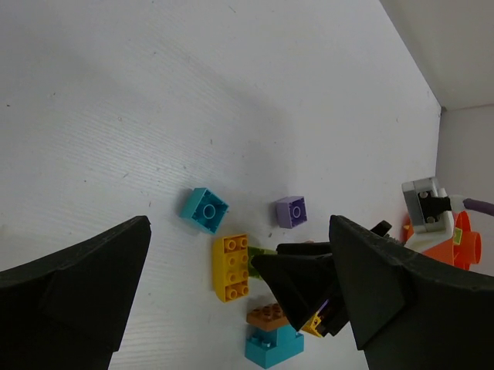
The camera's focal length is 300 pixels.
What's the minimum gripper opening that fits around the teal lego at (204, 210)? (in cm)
Looks like 3.7 centimetres.
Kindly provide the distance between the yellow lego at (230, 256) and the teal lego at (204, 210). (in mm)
About 52 millimetres apart.
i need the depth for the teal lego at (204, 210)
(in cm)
Around 27.9 centimetres.
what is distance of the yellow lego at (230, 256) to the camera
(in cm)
Somewhere near 29.1 centimetres.
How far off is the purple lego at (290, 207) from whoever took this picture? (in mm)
Depth: 356 millimetres.
